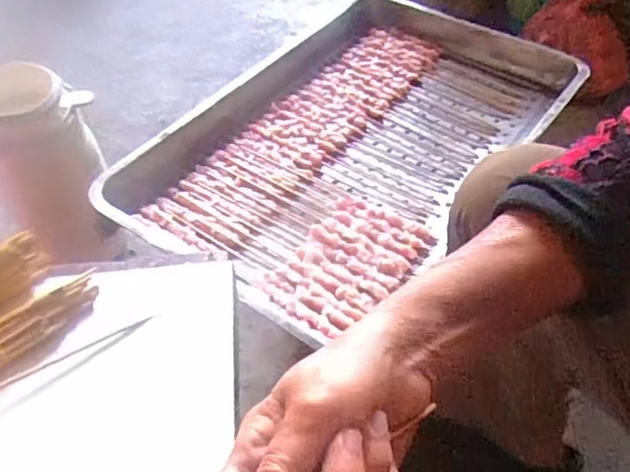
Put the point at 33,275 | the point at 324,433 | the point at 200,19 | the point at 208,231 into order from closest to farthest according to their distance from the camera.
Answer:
the point at 324,433, the point at 33,275, the point at 208,231, the point at 200,19

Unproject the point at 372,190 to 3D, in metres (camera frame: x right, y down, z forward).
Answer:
(0.070, -0.055, 0.720)

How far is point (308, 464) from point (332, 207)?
17.89 inches

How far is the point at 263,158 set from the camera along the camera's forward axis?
2.407 ft

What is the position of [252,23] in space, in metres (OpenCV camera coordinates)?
(-0.127, -0.436, 1.236)

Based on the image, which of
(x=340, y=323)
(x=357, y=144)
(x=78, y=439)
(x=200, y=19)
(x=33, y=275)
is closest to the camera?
(x=78, y=439)

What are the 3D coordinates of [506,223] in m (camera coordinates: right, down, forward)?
(0.111, -0.007, 0.342)

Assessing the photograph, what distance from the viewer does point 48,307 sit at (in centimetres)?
41.9

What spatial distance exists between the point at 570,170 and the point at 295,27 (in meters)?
1.017

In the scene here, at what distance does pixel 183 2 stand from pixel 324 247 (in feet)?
2.658

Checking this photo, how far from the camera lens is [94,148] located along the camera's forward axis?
808mm

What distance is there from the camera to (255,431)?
27.1cm

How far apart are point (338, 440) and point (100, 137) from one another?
0.933 meters

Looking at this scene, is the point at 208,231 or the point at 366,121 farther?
the point at 366,121

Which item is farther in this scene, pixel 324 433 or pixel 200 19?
pixel 200 19

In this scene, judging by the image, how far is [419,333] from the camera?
297 mm

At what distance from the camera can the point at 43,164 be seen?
776 mm

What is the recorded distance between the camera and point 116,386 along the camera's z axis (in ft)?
1.333

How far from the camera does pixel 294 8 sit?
1233 millimetres

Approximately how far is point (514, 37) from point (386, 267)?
42.0cm

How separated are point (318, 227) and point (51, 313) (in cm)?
31.8

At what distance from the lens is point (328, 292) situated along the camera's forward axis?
0.619 metres

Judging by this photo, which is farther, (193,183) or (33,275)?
(193,183)
